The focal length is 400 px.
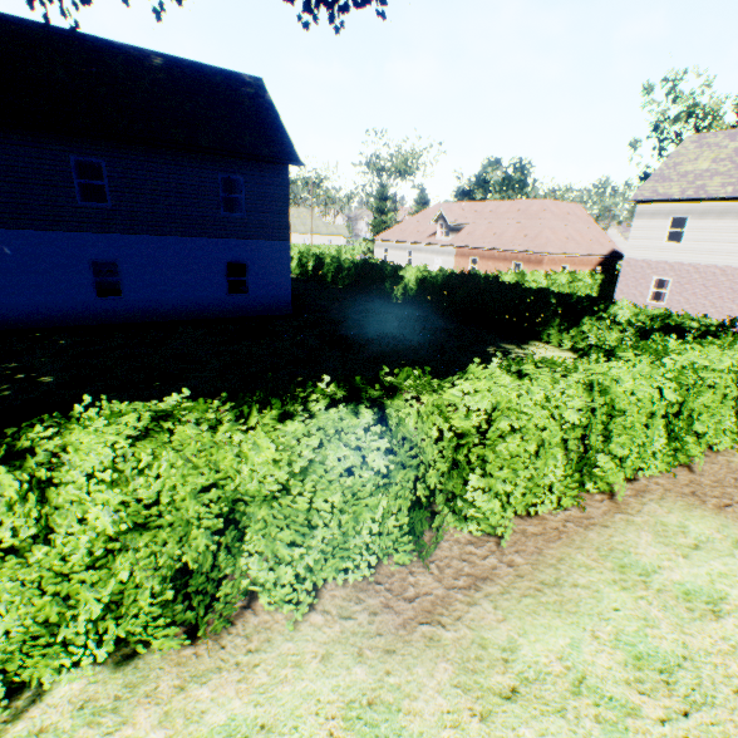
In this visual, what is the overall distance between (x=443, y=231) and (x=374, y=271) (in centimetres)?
1650

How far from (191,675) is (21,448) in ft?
8.76

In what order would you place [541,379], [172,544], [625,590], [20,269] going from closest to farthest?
1. [172,544]
2. [625,590]
3. [541,379]
4. [20,269]

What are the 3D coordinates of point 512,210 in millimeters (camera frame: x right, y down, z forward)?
(13474, -14801, 37401)

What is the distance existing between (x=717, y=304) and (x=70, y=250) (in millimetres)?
31280

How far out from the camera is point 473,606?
465 cm

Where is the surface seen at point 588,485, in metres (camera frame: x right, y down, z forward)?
(3.78, 2.00, 6.78)

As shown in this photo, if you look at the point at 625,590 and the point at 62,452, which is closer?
the point at 62,452

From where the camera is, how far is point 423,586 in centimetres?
490

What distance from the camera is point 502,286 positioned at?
18.7m

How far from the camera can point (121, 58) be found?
17.6 m

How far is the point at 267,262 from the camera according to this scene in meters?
19.2

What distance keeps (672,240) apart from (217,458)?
34.9m

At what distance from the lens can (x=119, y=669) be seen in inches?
152

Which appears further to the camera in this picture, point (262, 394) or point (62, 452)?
point (262, 394)

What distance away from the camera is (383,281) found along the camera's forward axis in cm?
2696

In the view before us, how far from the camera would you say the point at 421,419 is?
4.73m

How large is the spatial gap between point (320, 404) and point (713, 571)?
578 centimetres

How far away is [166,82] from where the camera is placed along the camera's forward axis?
17.9 m

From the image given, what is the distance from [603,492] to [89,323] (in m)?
18.4

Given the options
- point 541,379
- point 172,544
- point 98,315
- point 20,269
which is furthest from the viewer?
point 98,315

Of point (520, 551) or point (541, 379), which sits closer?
point (520, 551)

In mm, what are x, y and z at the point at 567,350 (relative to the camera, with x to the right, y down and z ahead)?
(8195, -739, 16303)
